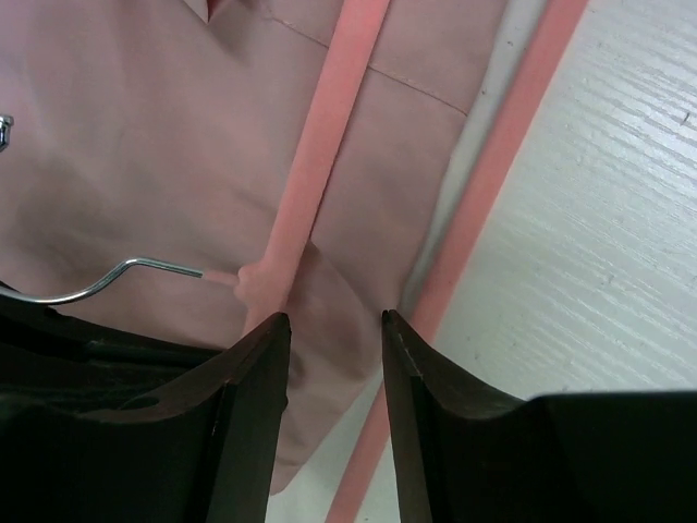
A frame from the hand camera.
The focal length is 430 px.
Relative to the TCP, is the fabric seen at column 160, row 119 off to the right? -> no
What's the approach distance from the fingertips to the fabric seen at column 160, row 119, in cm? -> 7.7 cm
